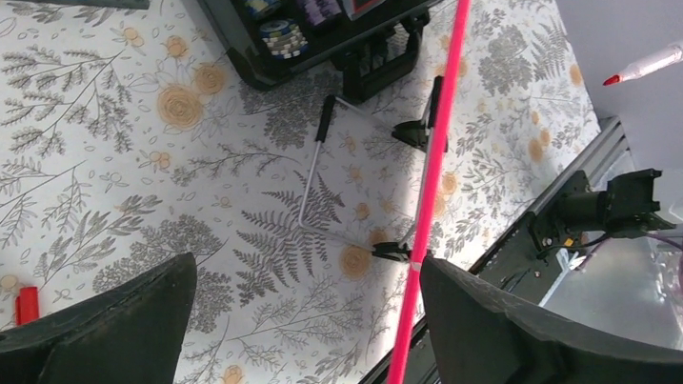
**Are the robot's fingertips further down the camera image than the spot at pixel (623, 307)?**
No.

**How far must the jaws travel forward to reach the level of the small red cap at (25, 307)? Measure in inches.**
2.2 inches forward.

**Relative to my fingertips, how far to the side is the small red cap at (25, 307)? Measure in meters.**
Around 0.205 meters to the left.

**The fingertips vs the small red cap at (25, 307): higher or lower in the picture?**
The fingertips are higher in the picture.

